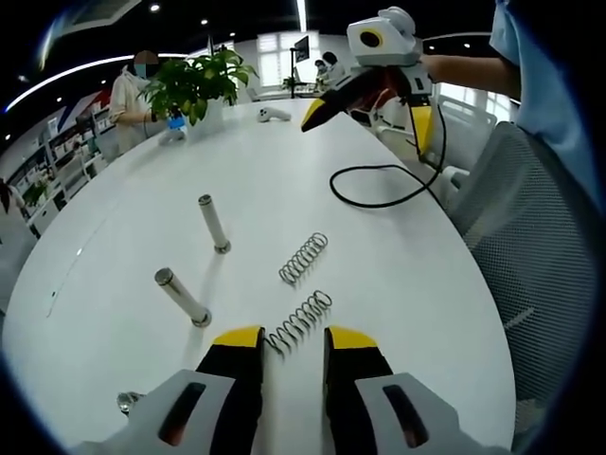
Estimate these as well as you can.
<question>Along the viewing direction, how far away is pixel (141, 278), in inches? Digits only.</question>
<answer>6.2</answer>
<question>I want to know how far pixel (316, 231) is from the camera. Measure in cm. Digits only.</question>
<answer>19.7</answer>
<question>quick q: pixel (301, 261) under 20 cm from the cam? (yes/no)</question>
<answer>yes</answer>
